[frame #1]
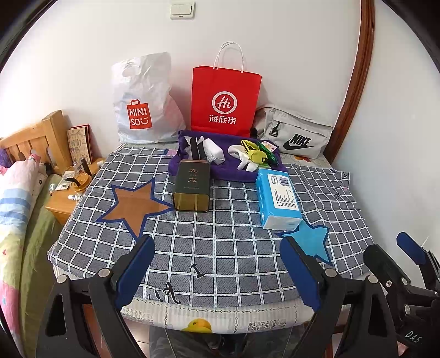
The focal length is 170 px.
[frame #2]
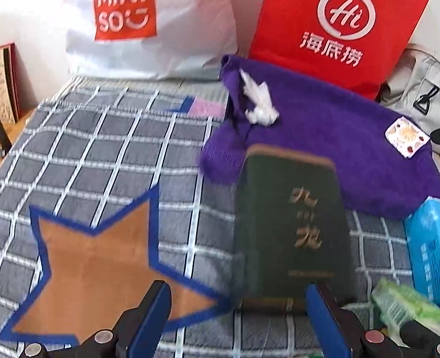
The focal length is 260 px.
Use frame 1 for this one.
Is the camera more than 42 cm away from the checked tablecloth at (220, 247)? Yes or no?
no
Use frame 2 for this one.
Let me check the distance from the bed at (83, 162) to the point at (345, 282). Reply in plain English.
The distance from the bed at (83, 162) to the point at (345, 282) is 25.7 cm.
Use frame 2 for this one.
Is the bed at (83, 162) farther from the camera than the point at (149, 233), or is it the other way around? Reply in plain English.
Between the bed at (83, 162) and the point at (149, 233), the one lying at greater depth is the bed at (83, 162).
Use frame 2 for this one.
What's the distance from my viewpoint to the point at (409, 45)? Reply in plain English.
The camera is separated from the point at (409, 45) by 32.5 cm.
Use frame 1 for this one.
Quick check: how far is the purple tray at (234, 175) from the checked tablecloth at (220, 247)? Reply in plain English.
The estimated distance from the checked tablecloth at (220, 247) to the purple tray at (234, 175) is 21.0 cm.
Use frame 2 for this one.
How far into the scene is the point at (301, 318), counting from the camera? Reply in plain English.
The camera sees the point at (301, 318) at a depth of 17.8 cm.
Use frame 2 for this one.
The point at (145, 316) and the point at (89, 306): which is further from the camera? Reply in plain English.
Measured from the camera, the farther of the point at (145, 316) and the point at (89, 306) is the point at (89, 306).
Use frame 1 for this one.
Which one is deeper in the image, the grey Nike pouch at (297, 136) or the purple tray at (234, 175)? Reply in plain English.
Looking at the purple tray at (234, 175) and the grey Nike pouch at (297, 136), the one further back is the grey Nike pouch.
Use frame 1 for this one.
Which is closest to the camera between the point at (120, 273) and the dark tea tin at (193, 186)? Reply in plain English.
Comparing how far the point at (120, 273) and the dark tea tin at (193, 186) are from the camera, the nearer is the point at (120, 273).
